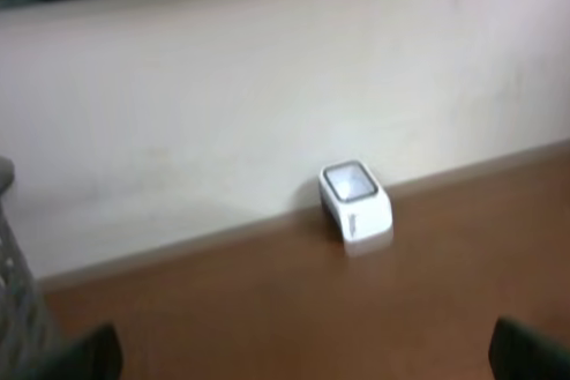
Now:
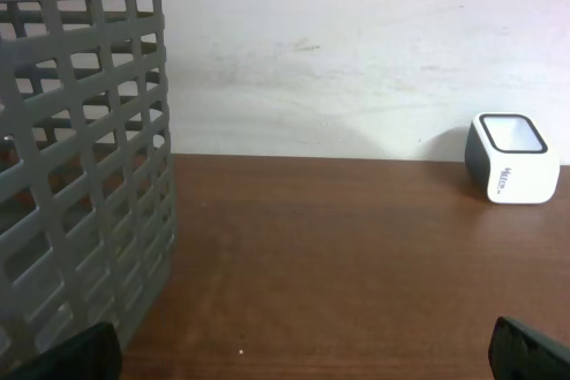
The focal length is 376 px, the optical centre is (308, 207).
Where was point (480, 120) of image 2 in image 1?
[324, 175]
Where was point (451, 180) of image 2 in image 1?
[317, 227]
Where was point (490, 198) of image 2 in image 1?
[348, 241]
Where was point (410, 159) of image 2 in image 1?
[281, 213]
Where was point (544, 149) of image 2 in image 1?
[375, 190]
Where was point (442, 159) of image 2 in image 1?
[307, 206]
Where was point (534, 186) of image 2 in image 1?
[377, 223]
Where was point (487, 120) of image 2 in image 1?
[329, 174]
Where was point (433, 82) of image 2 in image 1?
[279, 150]
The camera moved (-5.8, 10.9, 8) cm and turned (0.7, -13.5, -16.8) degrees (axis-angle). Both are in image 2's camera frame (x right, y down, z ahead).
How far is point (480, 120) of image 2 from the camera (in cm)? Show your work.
Match in image 1: (324, 175)
Lens distortion: small
Without the rotation = (324, 175) rotated by (-0.7, 13.5, 16.8) degrees = (422, 198)
Shift in y = 198 - 120 = 78 px
Pixels from centre = 198 - 207 = -9 px
Depth = (focal length × move down - pixels from centre × move ahead) / shift = (376 × 10.9 - (-9) × 8) / 78 = (4098.4 - (-72)) / 78 = 4170.4 / 78 = 53.5 cm
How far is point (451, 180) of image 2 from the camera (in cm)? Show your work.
Match in image 1: (317, 227)
Lens distortion: small
Without the rotation = (317, 227) rotated by (-0.7, 13.5, 16.8) degrees = (399, 247)
Shift in y = 247 - 180 = 67 px
Pixels from centre = 247 - 207 = 40 px
Depth = (focal length × move down - pixels from centre × move ahead) / shift = (376 × 10.9 - 40 × 8) / 67 = (4098.4 - 320) / 67 = 3778.4 / 67 = 56.4 cm
